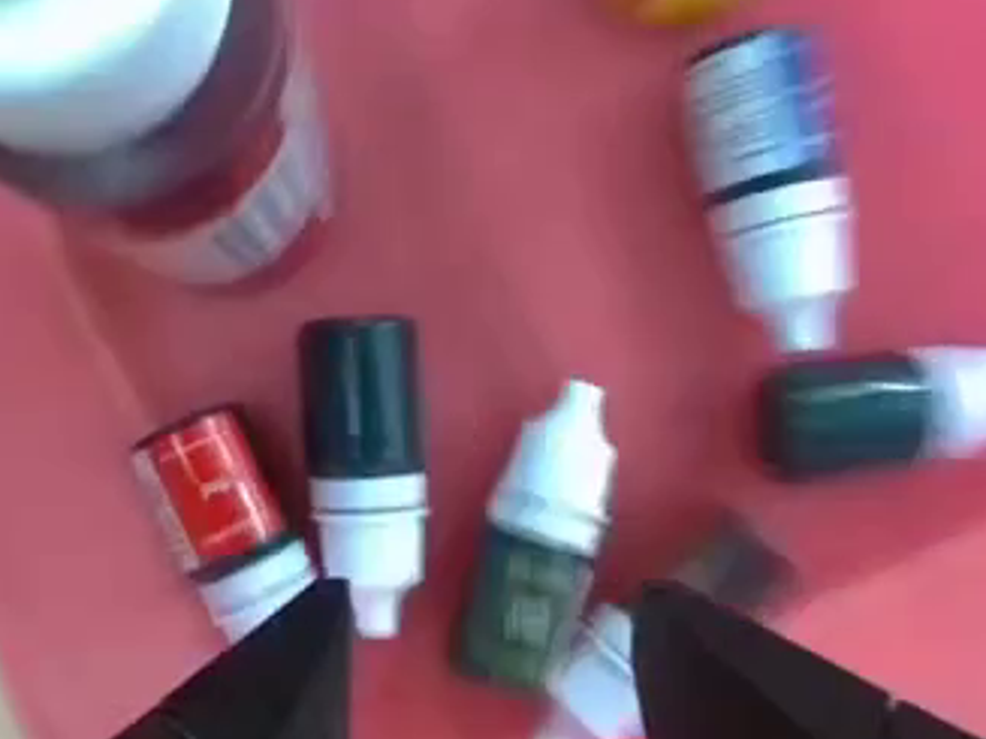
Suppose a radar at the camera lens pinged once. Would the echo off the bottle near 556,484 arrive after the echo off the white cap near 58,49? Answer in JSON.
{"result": "yes"}
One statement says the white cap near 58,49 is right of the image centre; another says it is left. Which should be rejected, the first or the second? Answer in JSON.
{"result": "the first"}
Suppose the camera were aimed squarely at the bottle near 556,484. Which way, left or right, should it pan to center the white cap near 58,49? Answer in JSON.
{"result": "left"}
